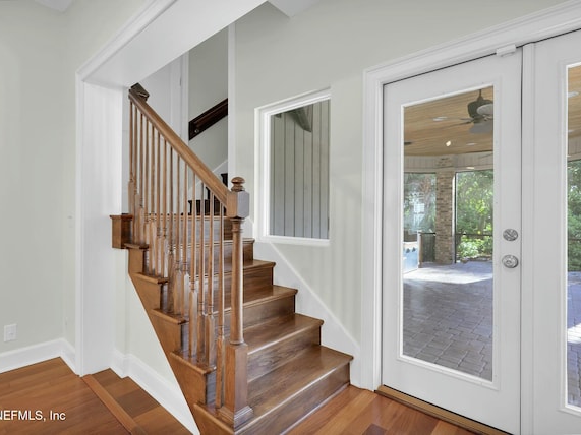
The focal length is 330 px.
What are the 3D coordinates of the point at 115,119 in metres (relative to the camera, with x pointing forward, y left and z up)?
(2.48, 1.34, 0.75)

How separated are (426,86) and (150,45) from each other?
5.33 ft

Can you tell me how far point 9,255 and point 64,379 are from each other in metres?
1.04

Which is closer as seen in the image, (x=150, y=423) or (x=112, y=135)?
(x=150, y=423)

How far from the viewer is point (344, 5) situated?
88.2 inches

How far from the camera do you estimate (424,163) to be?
2.08 metres

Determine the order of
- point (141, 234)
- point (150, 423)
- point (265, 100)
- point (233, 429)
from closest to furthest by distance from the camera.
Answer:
1. point (233, 429)
2. point (150, 423)
3. point (141, 234)
4. point (265, 100)

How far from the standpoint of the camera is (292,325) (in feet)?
7.41

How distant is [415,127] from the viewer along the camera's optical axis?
2077 mm

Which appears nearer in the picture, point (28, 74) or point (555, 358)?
point (555, 358)

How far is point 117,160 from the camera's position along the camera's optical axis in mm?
2496

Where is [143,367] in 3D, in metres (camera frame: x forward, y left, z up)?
(2.21, 1.00, -1.03)

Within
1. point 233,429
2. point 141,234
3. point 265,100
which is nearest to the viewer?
point 233,429

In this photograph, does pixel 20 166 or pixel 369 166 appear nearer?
pixel 369 166

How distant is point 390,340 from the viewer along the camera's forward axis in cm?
213

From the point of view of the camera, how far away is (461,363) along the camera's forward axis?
74.7 inches

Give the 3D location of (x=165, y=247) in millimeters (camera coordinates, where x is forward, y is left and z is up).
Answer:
(2238, 864, -207)

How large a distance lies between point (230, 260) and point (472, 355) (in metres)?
1.64

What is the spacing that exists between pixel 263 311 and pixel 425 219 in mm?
1225

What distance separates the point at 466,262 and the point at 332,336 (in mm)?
1000

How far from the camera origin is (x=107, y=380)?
2298 mm

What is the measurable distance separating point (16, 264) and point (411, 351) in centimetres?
297

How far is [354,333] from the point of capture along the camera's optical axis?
2208 millimetres
